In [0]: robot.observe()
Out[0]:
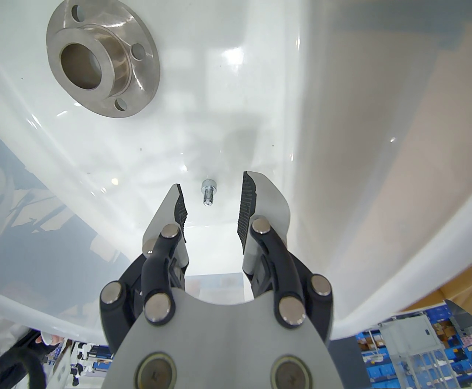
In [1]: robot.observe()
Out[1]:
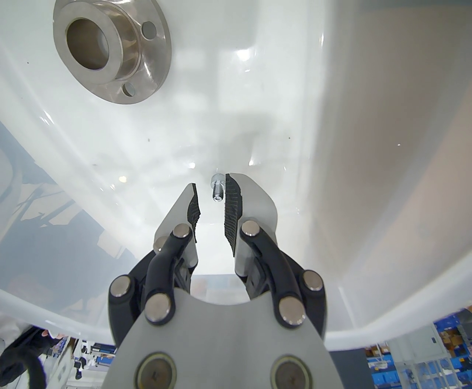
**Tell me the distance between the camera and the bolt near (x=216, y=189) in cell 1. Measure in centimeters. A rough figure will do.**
About 13 cm

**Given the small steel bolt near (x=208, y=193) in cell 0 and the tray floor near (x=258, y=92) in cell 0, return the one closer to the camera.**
The tray floor

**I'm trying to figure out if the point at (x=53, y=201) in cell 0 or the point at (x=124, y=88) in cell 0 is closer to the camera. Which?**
The point at (x=124, y=88) in cell 0

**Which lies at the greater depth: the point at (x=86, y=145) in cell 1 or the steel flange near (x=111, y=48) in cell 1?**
The point at (x=86, y=145) in cell 1

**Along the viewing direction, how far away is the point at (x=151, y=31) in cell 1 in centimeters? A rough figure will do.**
About 8 cm

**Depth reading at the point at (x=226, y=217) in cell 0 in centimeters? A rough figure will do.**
About 18 cm

